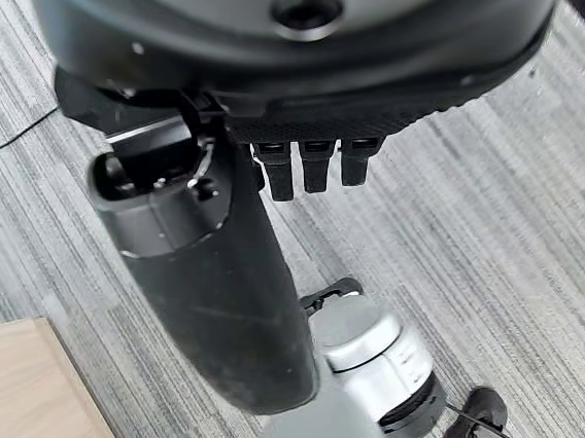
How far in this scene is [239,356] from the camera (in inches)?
2.73

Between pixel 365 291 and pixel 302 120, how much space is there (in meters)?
0.534

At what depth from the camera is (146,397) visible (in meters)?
0.578

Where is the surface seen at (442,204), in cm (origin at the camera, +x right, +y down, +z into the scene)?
(26.4, -2.6, 55.7)

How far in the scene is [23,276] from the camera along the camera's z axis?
0.613 meters

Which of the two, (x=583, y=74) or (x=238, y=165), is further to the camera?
(x=583, y=74)

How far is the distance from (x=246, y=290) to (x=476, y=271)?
589mm

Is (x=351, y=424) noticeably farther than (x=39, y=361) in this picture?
No

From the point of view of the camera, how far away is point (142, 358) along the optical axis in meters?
0.583

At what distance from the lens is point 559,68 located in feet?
1.807

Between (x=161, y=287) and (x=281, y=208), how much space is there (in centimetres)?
51.6

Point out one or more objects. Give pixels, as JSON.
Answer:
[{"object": "grey carpet", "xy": [468, 222]}]

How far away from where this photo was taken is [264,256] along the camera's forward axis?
6.7 centimetres

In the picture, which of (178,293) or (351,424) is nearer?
(178,293)

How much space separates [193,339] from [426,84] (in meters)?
0.068

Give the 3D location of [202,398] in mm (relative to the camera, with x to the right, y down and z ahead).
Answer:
(-169, 336, 573)

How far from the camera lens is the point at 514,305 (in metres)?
0.540

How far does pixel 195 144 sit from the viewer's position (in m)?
0.060
